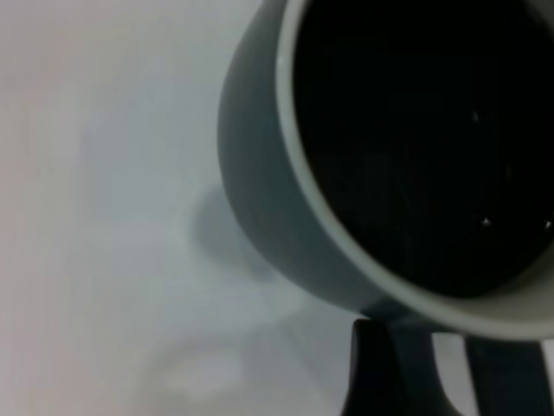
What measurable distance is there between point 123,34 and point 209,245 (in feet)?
0.238

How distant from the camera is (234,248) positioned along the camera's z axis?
175 millimetres

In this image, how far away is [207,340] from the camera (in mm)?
174

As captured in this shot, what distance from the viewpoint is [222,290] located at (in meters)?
0.175

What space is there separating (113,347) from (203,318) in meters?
0.030

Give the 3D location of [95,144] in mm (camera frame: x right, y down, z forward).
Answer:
(-56, -22, 167)

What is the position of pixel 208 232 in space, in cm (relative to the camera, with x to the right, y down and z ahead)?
(-2.1, 0.7, 17.4)

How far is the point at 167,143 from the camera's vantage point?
17.1cm

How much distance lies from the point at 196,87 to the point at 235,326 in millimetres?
80

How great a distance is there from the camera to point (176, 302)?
172 mm

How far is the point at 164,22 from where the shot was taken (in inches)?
6.69

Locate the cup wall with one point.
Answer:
(260, 173)

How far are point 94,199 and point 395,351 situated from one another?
10.6 cm

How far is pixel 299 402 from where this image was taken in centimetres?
18.0

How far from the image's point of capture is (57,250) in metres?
0.166
